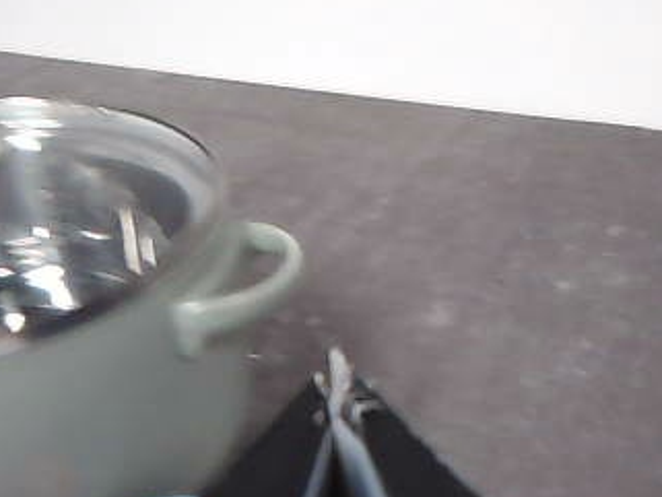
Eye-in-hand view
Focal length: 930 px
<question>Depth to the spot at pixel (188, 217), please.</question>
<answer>407 mm</answer>
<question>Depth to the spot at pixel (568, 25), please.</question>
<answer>765 mm</answer>
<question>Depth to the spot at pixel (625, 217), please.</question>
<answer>645 mm</answer>
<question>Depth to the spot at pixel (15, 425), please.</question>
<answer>319 mm</answer>
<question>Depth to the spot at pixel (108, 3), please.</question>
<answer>917 mm</answer>
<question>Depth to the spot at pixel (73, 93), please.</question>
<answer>904 mm</answer>
